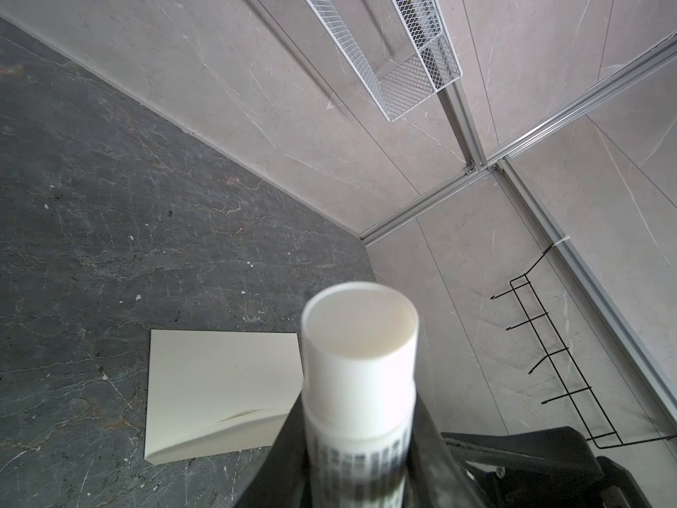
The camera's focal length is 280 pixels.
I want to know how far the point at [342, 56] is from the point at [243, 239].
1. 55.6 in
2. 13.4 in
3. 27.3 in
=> 2. 13.4 in
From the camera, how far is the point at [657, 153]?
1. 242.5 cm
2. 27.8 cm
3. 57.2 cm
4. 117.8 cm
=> 3. 57.2 cm
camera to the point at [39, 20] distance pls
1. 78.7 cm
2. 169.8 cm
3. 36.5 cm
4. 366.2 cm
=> 3. 36.5 cm
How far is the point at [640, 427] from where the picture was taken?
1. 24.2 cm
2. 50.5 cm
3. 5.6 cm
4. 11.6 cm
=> 2. 50.5 cm
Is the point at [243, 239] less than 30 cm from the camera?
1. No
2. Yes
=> 1. No
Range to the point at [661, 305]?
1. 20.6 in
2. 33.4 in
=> 1. 20.6 in
